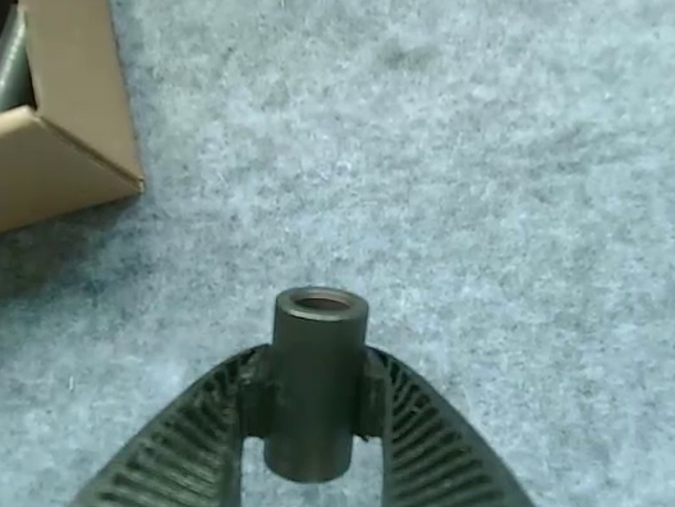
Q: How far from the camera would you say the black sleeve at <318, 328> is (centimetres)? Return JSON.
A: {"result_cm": 11.0}
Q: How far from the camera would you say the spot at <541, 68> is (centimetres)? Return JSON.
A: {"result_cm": 16.5}
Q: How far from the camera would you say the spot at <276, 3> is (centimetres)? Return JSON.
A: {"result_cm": 17.9}
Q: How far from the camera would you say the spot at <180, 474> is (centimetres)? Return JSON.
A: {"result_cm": 8.6}
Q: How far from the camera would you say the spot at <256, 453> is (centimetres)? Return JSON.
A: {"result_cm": 15.5}
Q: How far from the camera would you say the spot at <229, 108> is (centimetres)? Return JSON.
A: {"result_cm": 17.4}
